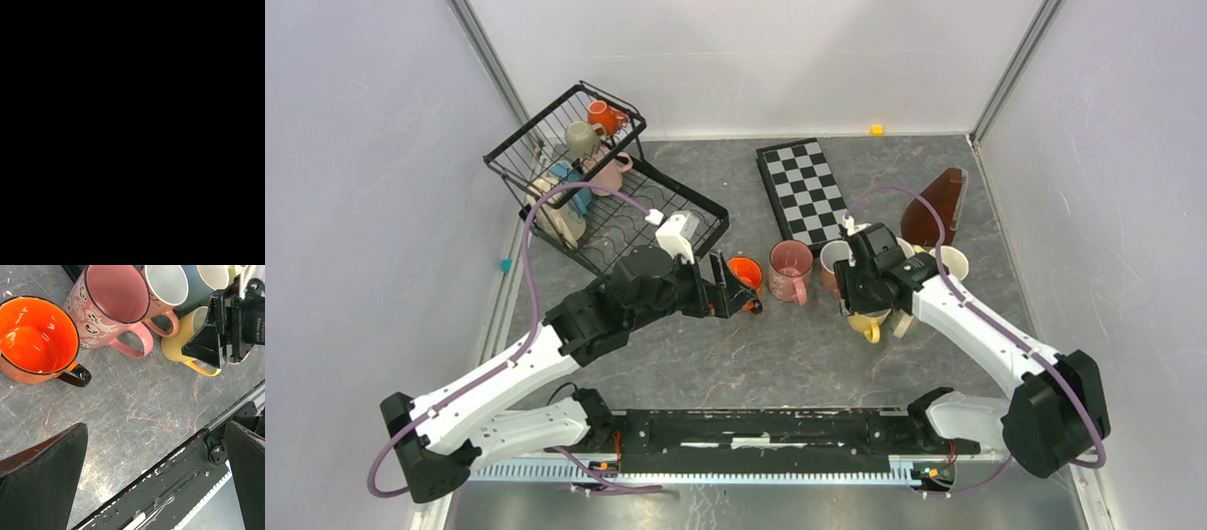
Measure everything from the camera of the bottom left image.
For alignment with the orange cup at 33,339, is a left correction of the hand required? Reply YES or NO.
YES

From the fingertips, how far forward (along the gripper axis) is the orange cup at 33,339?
About 18.0cm

